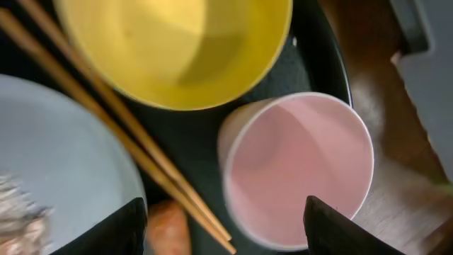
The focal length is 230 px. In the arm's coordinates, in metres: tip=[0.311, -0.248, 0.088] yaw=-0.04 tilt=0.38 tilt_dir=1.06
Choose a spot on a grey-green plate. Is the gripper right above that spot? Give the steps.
Grey-green plate: pixel (64, 156)
Where the gripper would land: (220, 199)
Gap right in the image ~ -0.101 m
Gap up in the image ~ 0.004 m
Image right, in the arm's axes = (cos(yaw), sin(yaw)) = (cos(-0.04), sin(-0.04)) = (0.999, -0.040)
Image up, in the arm's axes = (-sin(yaw), cos(yaw)) = (0.040, 0.999)
Move = gap right * image right + gap up * image up = -0.101 * (0.999, -0.040) + 0.004 * (0.040, 0.999) = (-0.101, 0.008) m
Goal = tip + move = (0.311, -0.248) + (-0.101, 0.008) = (0.210, -0.240) m
Distance to move = sqrt((-0.101)**2 + 0.008**2) = 0.101 m
Lined up (within 0.02 m)? 0.101 >= 0.02, so no
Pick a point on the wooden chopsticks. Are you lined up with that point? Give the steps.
Wooden chopsticks: pixel (124, 114)
Where the gripper would land: (220, 199)
Gap right in the image ~ -0.059 m
Gap up in the image ~ 0.034 m
Image right, in the arm's axes = (cos(yaw), sin(yaw)) = (cos(-0.04), sin(-0.04)) = (0.999, -0.040)
Image up, in the arm's axes = (-sin(yaw), cos(yaw)) = (0.040, 0.999)
Move = gap right * image right + gap up * image up = -0.059 * (0.999, -0.040) + 0.034 * (0.040, 0.999) = (-0.058, 0.036) m
Goal = tip + move = (0.311, -0.248) + (-0.058, 0.036) = (0.253, -0.212) m
Distance to move = sqrt((-0.058)**2 + 0.036**2) = 0.068 m
Lined up (within 0.02 m)? 0.068 >= 0.02, so no
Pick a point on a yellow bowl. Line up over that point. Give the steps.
Yellow bowl: pixel (170, 42)
Where the gripper would land: (220, 199)
Gap right in the image ~ -0.026 m
Gap up in the image ~ 0.086 m
Image right, in the arm's axes = (cos(yaw), sin(yaw)) = (cos(-0.04), sin(-0.04)) = (0.999, -0.040)
Image up, in the arm's axes = (-sin(yaw), cos(yaw)) = (0.040, 0.999)
Move = gap right * image right + gap up * image up = -0.026 * (0.999, -0.040) + 0.086 * (0.040, 0.999) = (-0.023, 0.087) m
Goal = tip + move = (0.311, -0.248) + (-0.023, 0.087) = (0.288, -0.161) m
Distance to move = sqrt((-0.023)**2 + 0.087**2) = 0.090 m
Lined up already (within 0.02 m)? 0.090 >= 0.02, so no
